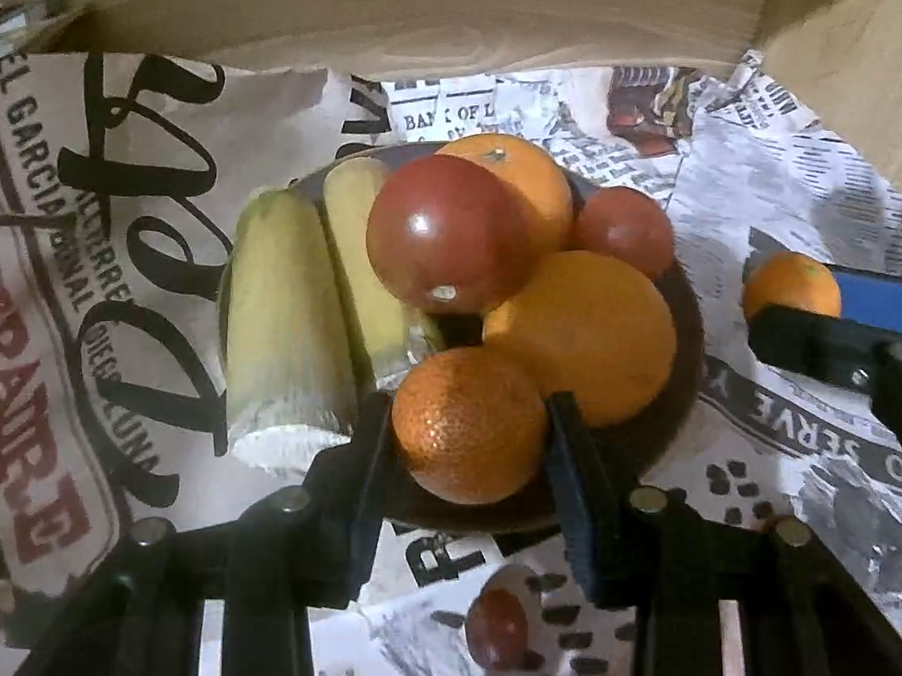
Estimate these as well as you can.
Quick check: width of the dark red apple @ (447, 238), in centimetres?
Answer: 4.7
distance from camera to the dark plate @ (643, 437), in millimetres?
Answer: 151
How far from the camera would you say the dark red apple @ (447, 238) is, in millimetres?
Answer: 131
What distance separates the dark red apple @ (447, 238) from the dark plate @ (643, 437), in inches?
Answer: 3.6
